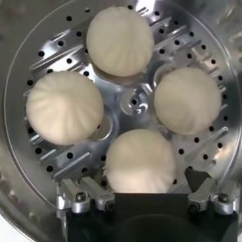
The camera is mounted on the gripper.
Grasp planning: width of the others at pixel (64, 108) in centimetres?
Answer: 7.3
